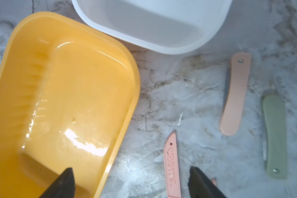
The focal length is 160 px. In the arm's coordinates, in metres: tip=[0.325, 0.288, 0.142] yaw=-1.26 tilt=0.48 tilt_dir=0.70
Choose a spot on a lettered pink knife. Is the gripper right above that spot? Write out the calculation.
Lettered pink knife: pixel (173, 166)
Going straight down, the gripper lands at: (151, 122)
Error right in the image ≈ 0.030 m
Error up in the image ≈ -0.054 m
Image right, in the arm's axes = (cos(yaw), sin(yaw)) = (cos(-1.26), sin(-1.26)) = (0.306, -0.952)
Image up, in the arm's axes = (-sin(yaw), cos(yaw)) = (0.952, 0.306)
Move = error right * image right + error up * image up = 0.030 * (0.306, -0.952) + (-0.054) * (0.952, 0.306) = (-0.042, -0.045) m
Target = tip + move = (0.325, 0.288) + (-0.042, -0.045) = (0.283, 0.243) m
Distance to move = sqrt((-0.042)^2 + (-0.045)^2) = 0.062 m
Lined up (within 0.02 m)? 0.062 >= 0.02, so no
